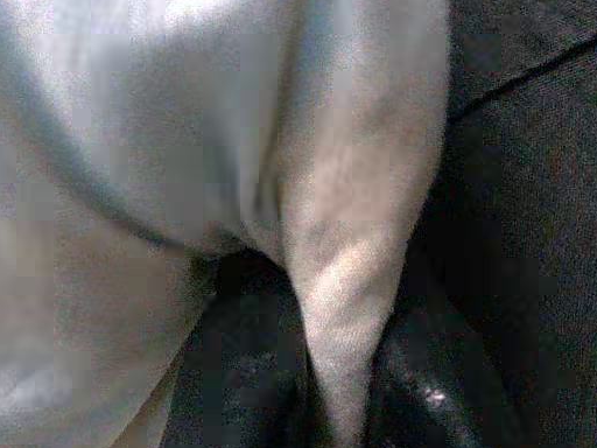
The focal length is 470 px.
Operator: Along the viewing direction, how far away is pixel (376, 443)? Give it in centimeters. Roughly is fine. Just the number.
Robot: 6
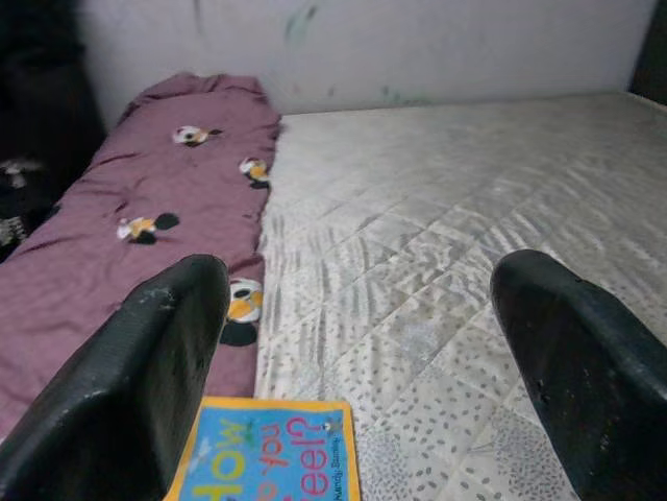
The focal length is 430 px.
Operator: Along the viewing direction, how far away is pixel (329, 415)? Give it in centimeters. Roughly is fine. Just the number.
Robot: 49
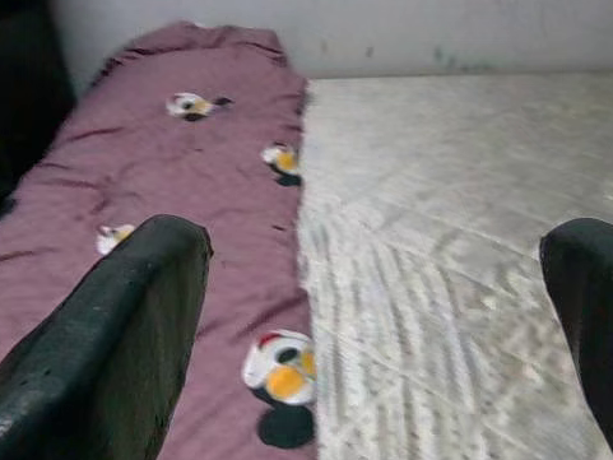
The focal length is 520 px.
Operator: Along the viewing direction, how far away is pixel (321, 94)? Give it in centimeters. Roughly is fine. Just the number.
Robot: 124
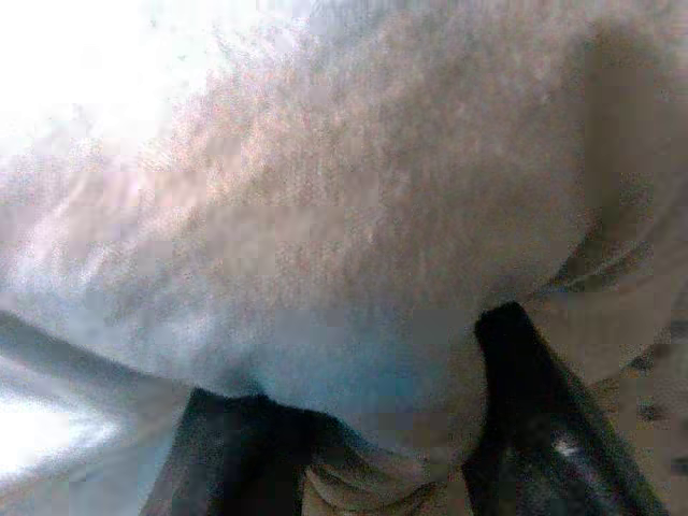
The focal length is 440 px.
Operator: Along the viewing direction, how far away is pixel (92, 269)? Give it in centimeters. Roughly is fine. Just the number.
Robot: 5
